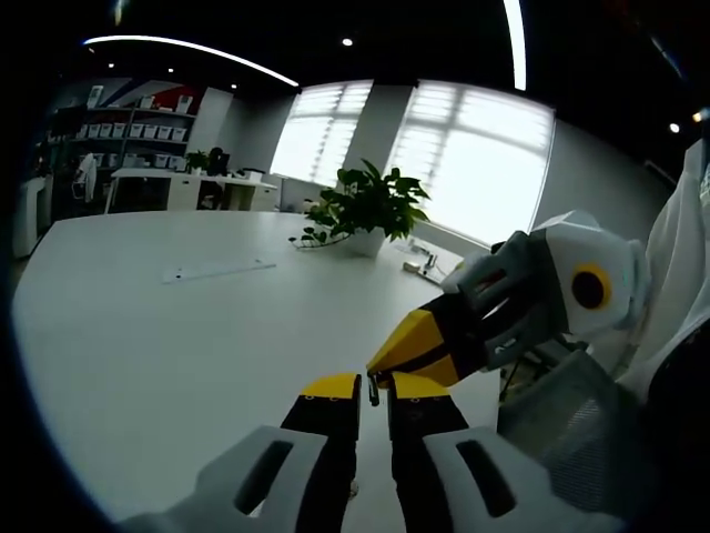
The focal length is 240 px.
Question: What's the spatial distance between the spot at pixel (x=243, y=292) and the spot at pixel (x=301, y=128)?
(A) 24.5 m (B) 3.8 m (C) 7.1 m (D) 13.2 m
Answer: B

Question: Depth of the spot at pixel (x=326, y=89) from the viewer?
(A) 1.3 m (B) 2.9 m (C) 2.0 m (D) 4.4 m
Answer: B

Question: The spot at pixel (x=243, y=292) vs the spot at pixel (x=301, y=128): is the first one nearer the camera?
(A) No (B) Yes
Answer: B

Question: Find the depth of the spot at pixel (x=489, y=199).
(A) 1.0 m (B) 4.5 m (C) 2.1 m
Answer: C

